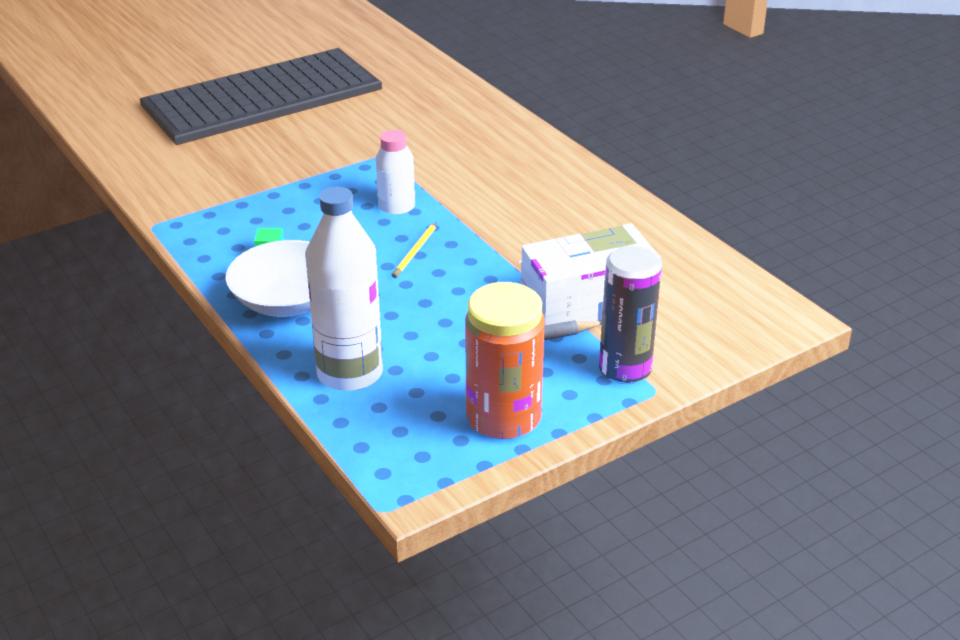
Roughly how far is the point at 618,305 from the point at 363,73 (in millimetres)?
726

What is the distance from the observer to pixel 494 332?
1155mm

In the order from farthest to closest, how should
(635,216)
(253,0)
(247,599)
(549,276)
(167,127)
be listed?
(253,0) > (247,599) > (167,127) > (635,216) > (549,276)

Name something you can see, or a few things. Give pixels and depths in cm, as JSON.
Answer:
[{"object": "jar", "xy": [504, 360], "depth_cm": 116.8}, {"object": "keyboard", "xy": [258, 95], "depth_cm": 176.4}]

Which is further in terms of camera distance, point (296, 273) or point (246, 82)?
point (246, 82)

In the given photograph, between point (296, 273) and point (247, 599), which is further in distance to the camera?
point (247, 599)

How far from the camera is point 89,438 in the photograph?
2.192 m

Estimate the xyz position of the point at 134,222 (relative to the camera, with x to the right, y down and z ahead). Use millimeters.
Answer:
(-406, -115, 1540)

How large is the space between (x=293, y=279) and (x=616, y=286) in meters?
0.392

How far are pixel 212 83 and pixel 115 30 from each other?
28.2 centimetres

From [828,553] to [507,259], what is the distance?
821 millimetres

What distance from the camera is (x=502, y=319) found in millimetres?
1154

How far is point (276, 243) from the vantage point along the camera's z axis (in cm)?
143.7

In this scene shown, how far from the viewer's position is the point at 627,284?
4.007 feet

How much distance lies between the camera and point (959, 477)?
211.0 cm

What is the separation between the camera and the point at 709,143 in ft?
9.840

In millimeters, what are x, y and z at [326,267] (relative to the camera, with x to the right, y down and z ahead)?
(-141, -48, 1206)

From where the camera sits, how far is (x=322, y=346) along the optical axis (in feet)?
4.156
